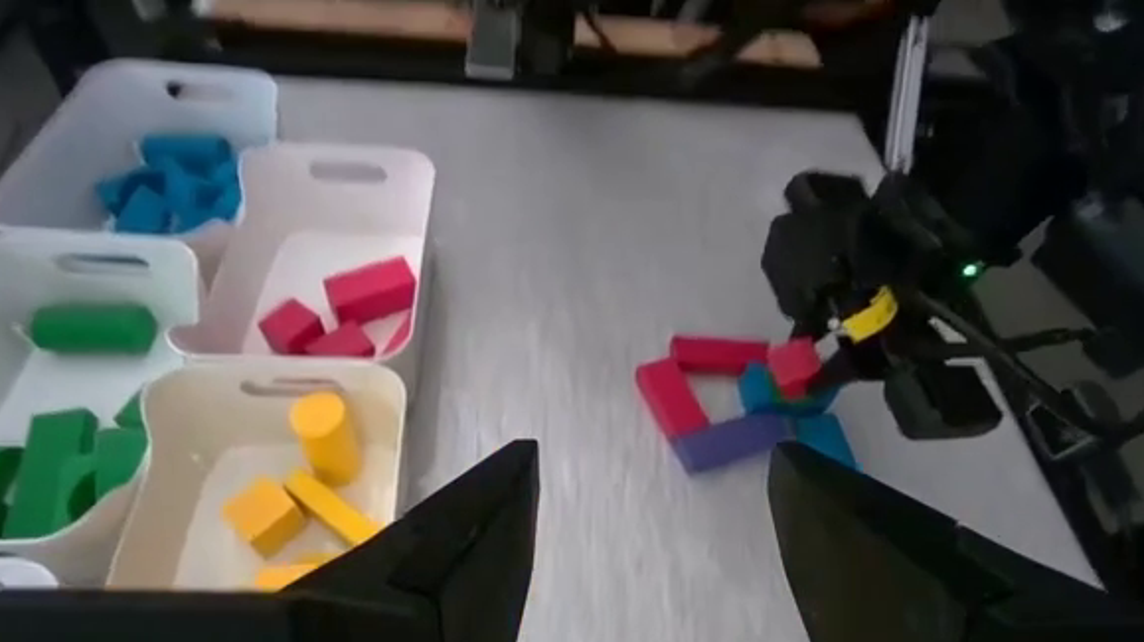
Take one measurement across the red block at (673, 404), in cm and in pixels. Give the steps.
Actual size ≈ 5.8 cm
Opposite edges: (651, 364), (689, 433)
Size in pixels = √((689 − 651)² + (433 − 364)²) = 79 px
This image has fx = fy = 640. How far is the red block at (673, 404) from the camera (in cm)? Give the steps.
Distance from the camera = focal length × actual size ÷ size in pixels = 640 × 5.8 ÷ 79 = 47.0 cm
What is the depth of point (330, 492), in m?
0.369
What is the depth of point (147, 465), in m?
0.337
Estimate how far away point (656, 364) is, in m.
0.466
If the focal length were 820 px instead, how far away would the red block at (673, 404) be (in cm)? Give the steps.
Distance from the camera = focal length × actual size ÷ size in pixels = 820 × 5.8 ÷ 79 = 60.2 cm
